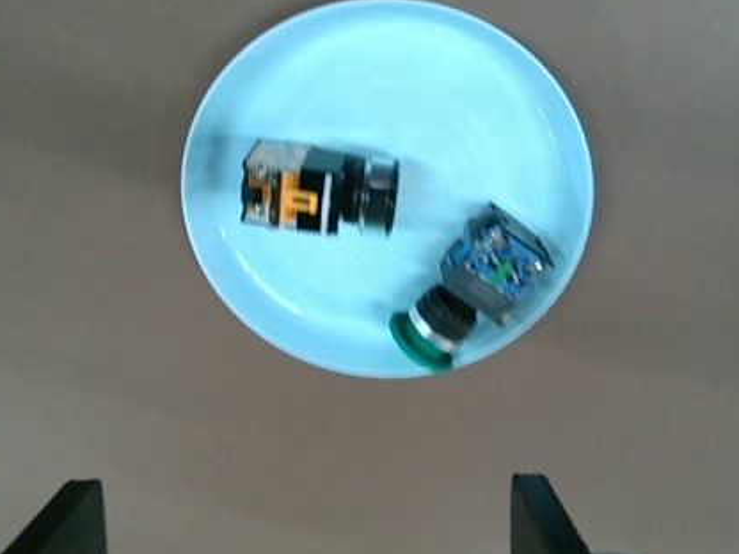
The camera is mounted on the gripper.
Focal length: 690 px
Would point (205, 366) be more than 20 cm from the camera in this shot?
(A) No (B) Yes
(B) Yes
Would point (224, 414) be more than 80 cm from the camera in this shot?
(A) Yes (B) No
(B) No
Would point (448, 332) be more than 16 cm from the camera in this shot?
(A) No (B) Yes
(B) Yes
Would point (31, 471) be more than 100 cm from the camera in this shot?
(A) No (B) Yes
(A) No
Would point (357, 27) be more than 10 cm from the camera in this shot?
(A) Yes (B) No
(A) Yes
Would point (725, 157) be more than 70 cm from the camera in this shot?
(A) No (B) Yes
(A) No
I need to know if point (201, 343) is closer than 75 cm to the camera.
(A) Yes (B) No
(A) Yes
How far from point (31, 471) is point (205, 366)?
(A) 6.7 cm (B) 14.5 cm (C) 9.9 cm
(B) 14.5 cm
